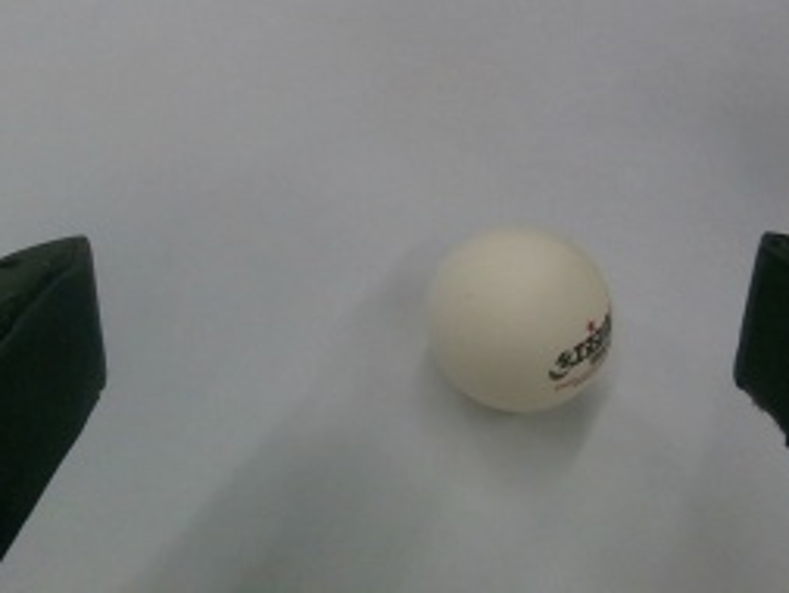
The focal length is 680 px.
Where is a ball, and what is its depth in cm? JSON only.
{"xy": [522, 319], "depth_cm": 13.2}
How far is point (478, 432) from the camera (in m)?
0.15
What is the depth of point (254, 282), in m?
0.18
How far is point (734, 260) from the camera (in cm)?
20.0
